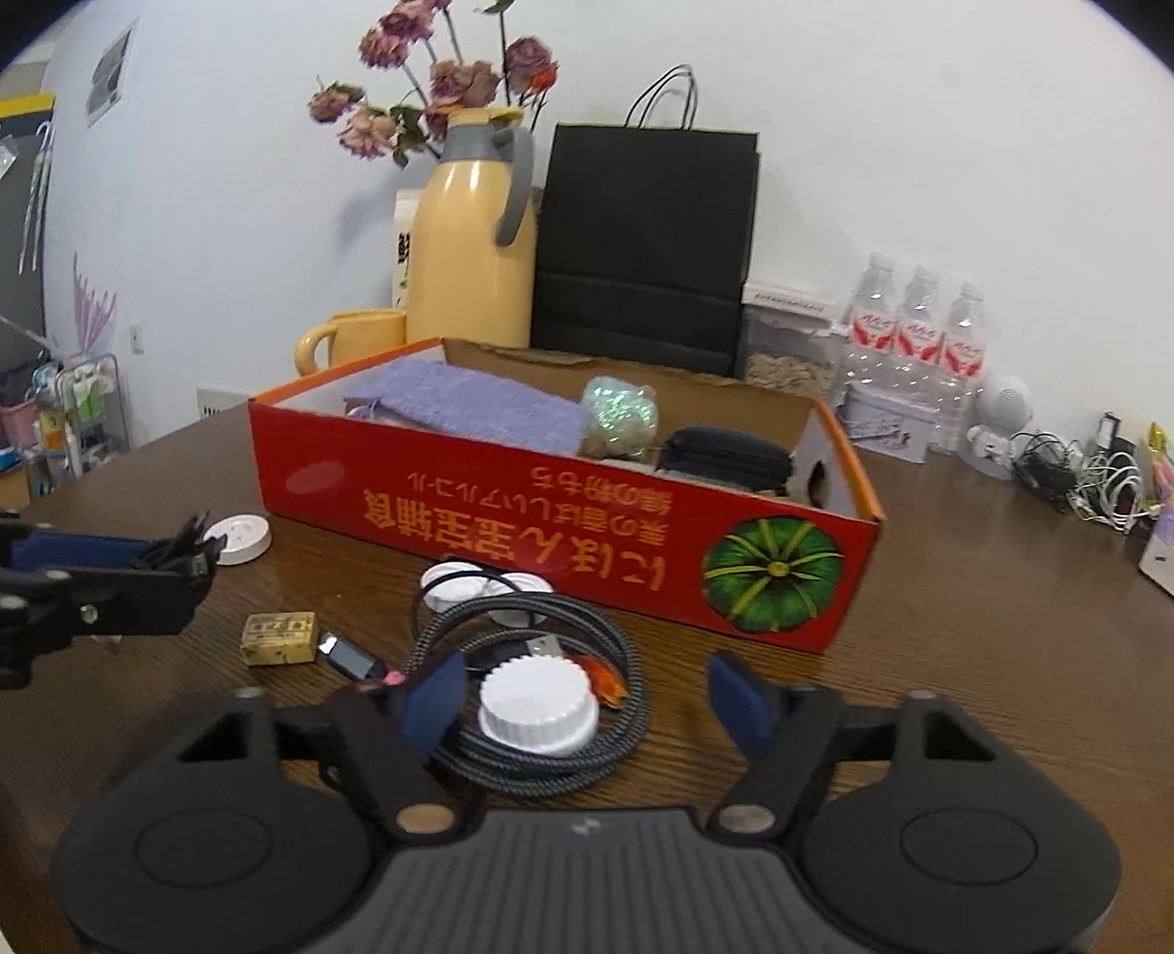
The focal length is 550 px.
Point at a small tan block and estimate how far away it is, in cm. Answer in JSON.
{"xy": [281, 637], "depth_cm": 19.2}
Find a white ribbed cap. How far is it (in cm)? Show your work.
Location: (538, 705)
Opposite edges: (478, 722), (593, 693)
Span in pixels = sqrt((593 - 478)^2 + (722 - 693)^2) = 119 px
True span ≈ 4.0 cm
Distance = focal length * true span / span in pixels = 550 * 4.0 / 119 = 18.5 cm
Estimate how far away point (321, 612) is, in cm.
22.6
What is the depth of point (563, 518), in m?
0.236
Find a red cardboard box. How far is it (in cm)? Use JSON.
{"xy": [558, 529], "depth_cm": 23.9}
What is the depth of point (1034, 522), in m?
0.431
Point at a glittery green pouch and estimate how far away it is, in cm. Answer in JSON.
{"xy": [621, 415], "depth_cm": 38.6}
